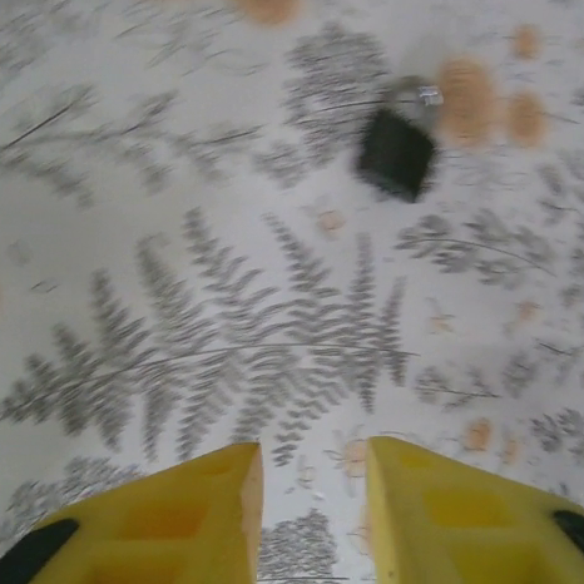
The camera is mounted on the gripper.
Input: where's the dark padlock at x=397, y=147 relative to the fingertips? xyz in mm, axes x right, y down, z forward
Output: (35, -90, 104)
